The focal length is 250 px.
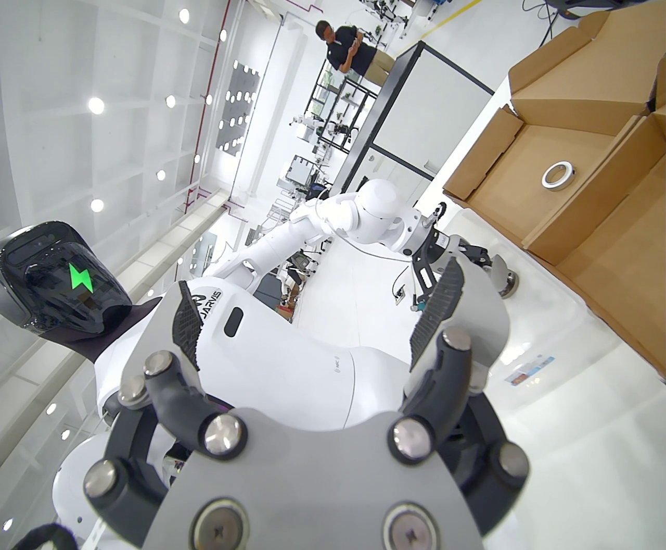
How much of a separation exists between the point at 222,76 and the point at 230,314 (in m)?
7.606

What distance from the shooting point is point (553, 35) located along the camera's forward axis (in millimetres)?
1293

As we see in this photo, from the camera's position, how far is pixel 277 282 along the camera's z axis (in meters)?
5.610

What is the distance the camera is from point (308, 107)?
597.6cm

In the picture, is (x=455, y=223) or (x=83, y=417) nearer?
(x=455, y=223)

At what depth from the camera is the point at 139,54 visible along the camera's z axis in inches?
161.10

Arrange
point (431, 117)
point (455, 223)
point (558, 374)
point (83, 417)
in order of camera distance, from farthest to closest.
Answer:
point (83, 417) → point (431, 117) → point (455, 223) → point (558, 374)

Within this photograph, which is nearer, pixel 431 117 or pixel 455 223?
pixel 455 223

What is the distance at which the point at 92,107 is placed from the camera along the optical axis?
146.69 inches

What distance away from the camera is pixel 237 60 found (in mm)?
5898

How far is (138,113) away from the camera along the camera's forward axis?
14.942 feet

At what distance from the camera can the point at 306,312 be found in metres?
5.175

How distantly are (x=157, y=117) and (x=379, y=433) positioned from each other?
6.733 metres

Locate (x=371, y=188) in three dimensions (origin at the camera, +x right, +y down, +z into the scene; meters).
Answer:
(0.079, -0.122, 0.385)

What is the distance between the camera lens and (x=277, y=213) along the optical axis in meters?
6.459

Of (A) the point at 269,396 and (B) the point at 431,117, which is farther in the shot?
(B) the point at 431,117

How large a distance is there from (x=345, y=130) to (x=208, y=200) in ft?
15.897

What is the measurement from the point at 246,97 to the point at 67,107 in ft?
12.442

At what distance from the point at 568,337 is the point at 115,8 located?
6.067m

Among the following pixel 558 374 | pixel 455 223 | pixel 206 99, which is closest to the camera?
pixel 558 374

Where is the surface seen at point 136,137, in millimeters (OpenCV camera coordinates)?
(-3536, -2516, 4719)

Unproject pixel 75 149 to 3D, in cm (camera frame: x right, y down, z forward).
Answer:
(-382.8, -187.0, 374.7)

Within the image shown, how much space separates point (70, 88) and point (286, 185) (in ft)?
13.042
